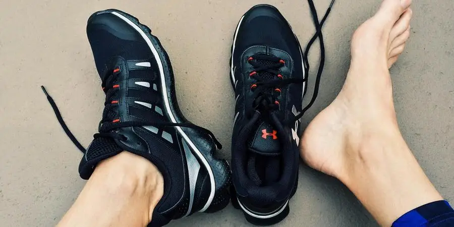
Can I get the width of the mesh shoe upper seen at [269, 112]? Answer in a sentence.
The breadth of the mesh shoe upper seen at [269, 112] is about 8.3 cm.
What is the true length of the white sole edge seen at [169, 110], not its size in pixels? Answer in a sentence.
The estimated length of the white sole edge seen at [169, 110] is 27.3 cm.
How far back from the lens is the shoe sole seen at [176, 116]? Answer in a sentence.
From the lens, the shoe sole seen at [176, 116] is about 63.1 cm away.
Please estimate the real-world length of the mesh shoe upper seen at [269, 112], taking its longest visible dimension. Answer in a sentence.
Along its longest axis, the mesh shoe upper seen at [269, 112] measures 27.1 cm.
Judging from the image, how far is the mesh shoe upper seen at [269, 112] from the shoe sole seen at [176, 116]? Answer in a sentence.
Taking depth into account, the mesh shoe upper seen at [269, 112] and the shoe sole seen at [176, 116] are 12.8 cm apart.
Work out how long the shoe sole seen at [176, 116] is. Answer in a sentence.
In the real world, the longest dimension of the shoe sole seen at [176, 116] is about 28.3 cm.
